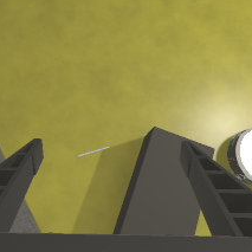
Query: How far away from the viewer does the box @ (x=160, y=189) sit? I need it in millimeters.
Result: Roughly 310 millimeters
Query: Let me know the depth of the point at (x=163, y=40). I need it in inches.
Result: Roughly 17.2 inches
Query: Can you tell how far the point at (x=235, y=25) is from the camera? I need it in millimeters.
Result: Roughly 460 millimeters
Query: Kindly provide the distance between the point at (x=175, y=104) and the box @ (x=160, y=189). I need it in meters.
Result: Roughly 0.156 meters
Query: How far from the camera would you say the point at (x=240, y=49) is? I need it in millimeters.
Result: Roughly 449 millimeters
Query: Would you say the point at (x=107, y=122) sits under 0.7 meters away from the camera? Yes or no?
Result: Yes
